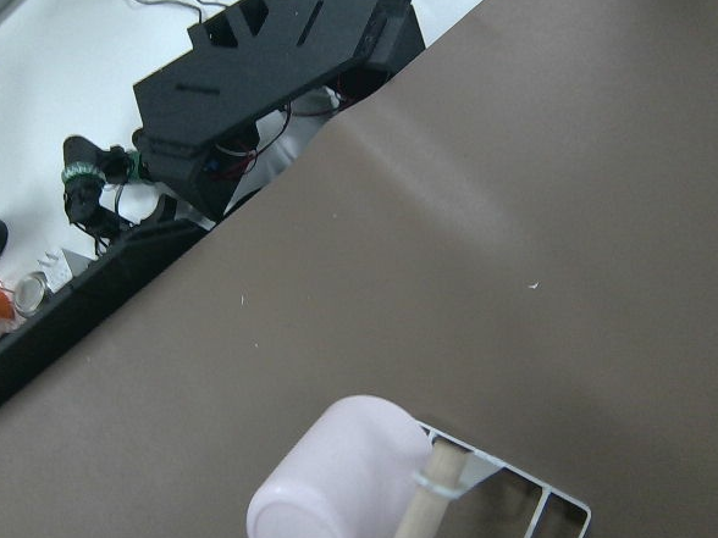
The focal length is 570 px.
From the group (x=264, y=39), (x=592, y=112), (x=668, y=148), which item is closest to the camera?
(x=668, y=148)

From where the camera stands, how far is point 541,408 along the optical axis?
1.223 ft

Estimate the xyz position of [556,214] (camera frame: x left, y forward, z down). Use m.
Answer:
(-0.139, 0.401, -0.039)

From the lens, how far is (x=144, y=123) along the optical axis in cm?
52.0

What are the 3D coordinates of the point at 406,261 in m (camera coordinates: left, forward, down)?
(-0.036, 0.433, -0.006)

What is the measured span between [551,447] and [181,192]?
1.269ft

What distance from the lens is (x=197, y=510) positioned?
438 mm

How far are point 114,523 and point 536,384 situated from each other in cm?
35.1

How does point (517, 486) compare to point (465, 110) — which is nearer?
point (517, 486)

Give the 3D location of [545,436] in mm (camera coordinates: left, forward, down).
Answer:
(-120, 367, 108)

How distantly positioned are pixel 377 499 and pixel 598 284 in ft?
0.71

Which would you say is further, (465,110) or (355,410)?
(465,110)

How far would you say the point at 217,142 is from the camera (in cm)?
49.5

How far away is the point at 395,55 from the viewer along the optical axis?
478mm

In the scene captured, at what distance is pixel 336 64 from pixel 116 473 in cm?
38.7

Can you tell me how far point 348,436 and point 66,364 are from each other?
1.182ft

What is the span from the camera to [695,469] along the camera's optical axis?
13.11 inches

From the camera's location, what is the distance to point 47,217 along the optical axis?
739mm

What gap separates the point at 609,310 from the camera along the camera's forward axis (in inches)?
14.65

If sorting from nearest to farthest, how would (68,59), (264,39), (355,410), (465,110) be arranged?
(355,410), (465,110), (264,39), (68,59)

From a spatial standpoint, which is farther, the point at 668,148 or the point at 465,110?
the point at 465,110

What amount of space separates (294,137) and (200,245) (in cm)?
18.7

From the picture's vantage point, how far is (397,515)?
261 millimetres
